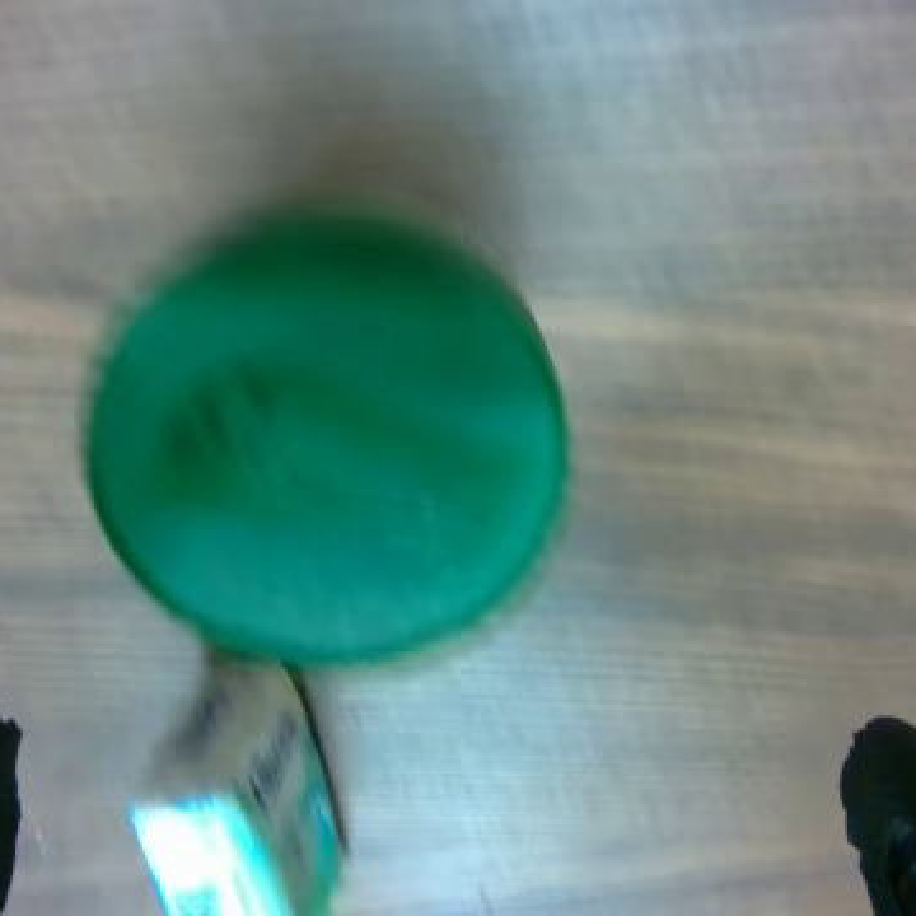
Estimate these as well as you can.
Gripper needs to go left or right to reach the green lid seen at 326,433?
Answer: left
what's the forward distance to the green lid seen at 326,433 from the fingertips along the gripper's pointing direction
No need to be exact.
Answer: about 0.03 metres
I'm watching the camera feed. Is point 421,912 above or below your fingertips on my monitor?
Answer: below
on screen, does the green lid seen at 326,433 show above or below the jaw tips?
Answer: above
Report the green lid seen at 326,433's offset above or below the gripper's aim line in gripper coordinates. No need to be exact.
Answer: 0.03 metres up
